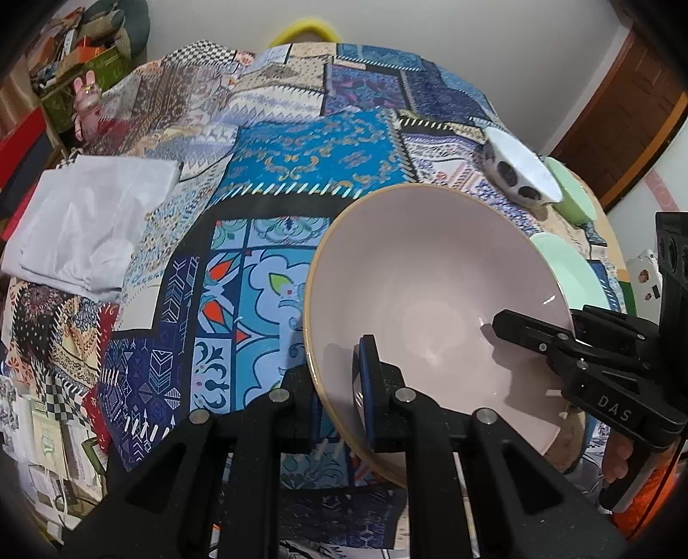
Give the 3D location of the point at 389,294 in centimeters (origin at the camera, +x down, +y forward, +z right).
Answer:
(0.9, 15.1, 2.6)

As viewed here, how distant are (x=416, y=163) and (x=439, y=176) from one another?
3.1 cm

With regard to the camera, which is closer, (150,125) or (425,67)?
(150,125)

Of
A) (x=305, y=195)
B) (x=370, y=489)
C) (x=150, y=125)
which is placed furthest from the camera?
(x=150, y=125)

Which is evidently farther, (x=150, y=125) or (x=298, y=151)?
(x=150, y=125)

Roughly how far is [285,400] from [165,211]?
0.31 meters

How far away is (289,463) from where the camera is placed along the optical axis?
0.12 m

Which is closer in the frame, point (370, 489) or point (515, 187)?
point (370, 489)

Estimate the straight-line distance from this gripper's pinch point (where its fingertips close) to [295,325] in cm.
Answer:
4.7

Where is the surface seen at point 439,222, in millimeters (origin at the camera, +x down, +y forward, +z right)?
(-34, 152, 58)

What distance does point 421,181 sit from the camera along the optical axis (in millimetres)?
267

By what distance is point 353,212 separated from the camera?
121 mm

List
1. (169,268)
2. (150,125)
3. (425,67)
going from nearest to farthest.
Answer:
(169,268), (150,125), (425,67)

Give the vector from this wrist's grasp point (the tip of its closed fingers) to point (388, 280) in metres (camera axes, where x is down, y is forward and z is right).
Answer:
(-0.033, 0.021, 0.026)

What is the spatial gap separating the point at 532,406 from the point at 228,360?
188mm

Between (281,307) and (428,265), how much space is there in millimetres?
98

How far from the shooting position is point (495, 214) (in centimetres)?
14.6

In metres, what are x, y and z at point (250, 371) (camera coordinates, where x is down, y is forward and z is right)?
(0.057, 0.148, -0.057)

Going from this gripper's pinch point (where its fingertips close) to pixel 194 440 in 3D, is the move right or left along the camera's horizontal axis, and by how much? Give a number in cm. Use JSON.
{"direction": "left", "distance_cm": 4.1}

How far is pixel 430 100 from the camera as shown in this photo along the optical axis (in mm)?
512

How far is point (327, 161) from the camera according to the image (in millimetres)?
248

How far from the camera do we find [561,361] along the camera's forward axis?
0.307ft

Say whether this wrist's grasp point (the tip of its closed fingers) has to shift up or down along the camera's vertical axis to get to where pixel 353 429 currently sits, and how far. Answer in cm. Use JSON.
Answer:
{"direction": "down", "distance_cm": 1.7}

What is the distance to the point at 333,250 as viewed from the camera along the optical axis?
115 millimetres

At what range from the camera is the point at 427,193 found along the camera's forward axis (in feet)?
0.47

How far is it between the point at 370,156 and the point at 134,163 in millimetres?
420

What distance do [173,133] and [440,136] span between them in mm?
560
